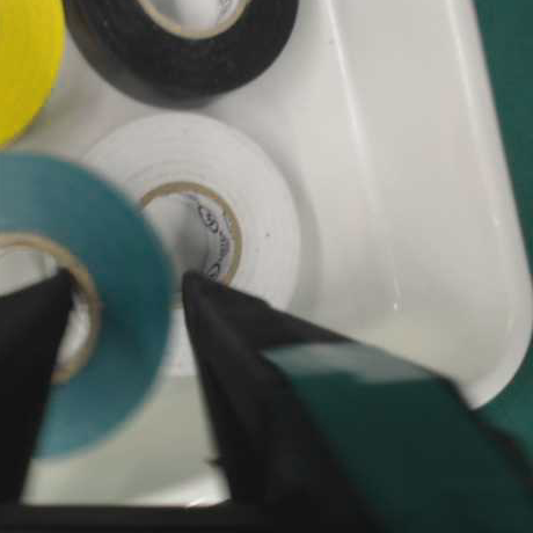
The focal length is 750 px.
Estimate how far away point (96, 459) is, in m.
0.213
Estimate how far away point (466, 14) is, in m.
0.214
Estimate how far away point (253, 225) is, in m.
0.224
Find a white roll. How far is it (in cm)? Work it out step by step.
Location: (214, 197)
Edges: (148, 118), (285, 307)
Span in pixels = √((285 - 148)² + (307 - 118)²) = 233 px
Real span ≈ 7.0 cm
Depth = focal length × real span / span in pixels = 750 × 7.0 / 233 = 22.5 cm
